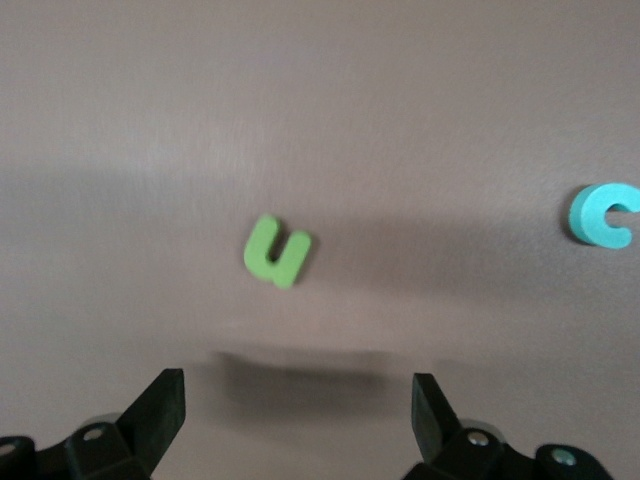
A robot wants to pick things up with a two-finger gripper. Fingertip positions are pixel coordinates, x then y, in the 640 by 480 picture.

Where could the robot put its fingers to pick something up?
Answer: [[229, 226], [327, 274]]

